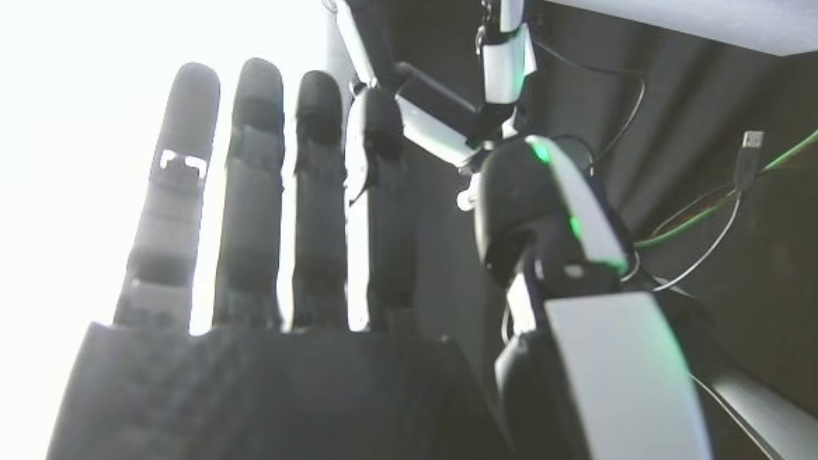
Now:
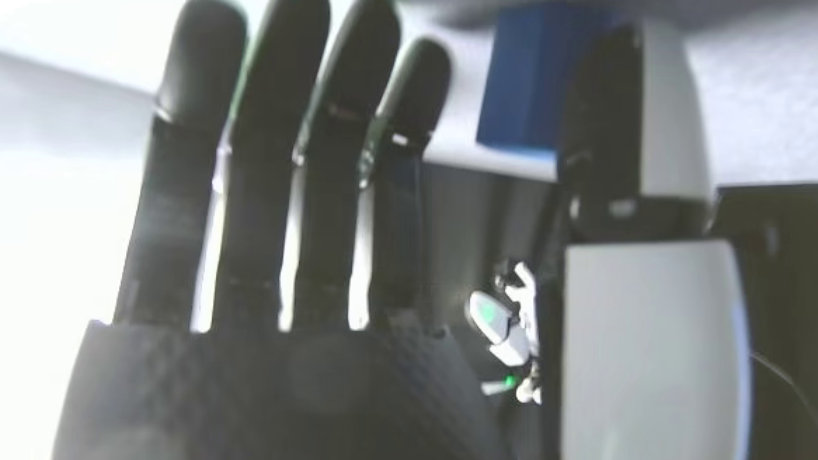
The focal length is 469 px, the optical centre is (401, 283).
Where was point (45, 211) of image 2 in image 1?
[197, 11]
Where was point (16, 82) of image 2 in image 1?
out of view
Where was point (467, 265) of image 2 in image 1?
[586, 131]
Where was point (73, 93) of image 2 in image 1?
out of view
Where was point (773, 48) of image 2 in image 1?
out of view
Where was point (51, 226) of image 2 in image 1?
[201, 27]
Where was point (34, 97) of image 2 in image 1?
out of view
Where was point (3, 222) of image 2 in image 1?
[164, 16]
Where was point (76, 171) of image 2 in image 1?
out of view
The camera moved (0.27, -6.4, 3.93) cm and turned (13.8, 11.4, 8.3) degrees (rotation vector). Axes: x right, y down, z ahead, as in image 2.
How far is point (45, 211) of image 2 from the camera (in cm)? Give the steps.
Match in image 1: (197, 11)
Lens distortion: too large to triangulate
Depth: about 48.1 cm
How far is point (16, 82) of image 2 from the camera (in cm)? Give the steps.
Match in image 1: out of view, so can't triangulate
Depth: about 41.6 cm
